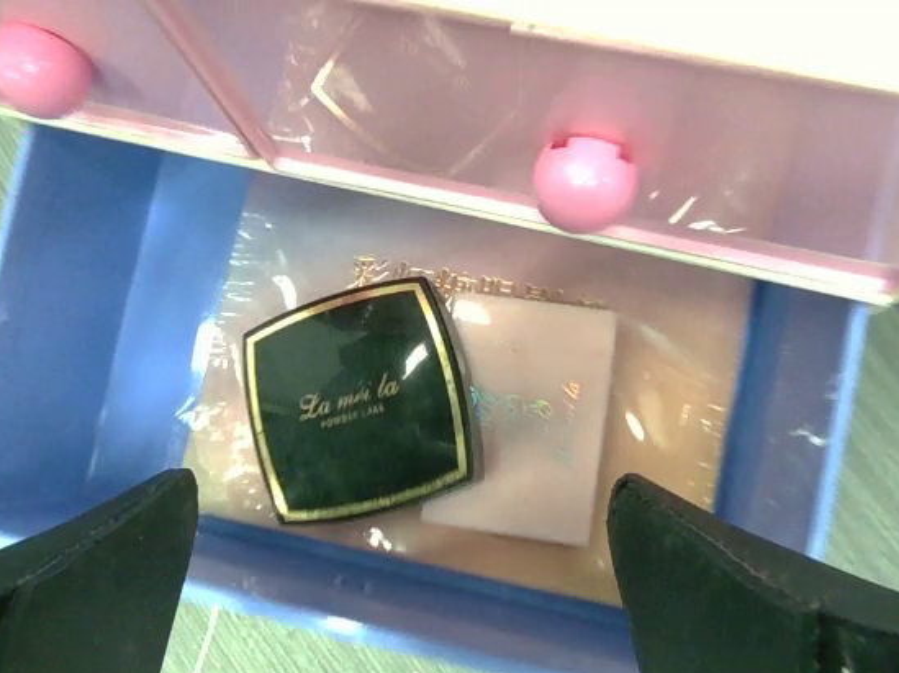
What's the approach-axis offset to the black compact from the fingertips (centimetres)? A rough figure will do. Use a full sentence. The approach-axis offset between the TCP and the black compact is 5 cm.
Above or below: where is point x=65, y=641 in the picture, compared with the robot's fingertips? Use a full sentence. Point x=65, y=641 appears below the robot's fingertips in the picture.
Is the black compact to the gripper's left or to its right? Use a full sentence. Relative to my fingers, the black compact is on my left.
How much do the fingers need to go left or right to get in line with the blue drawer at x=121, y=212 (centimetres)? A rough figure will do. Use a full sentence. The lateral offset of the blue drawer from the gripper fingertips is 10 cm left.
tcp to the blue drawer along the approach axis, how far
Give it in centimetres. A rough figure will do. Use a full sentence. The gripper's remaining advance to be level with the blue drawer is 13 cm.
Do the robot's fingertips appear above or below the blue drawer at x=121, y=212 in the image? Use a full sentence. In the image, the robot's fingertips are below the blue drawer at x=121, y=212.
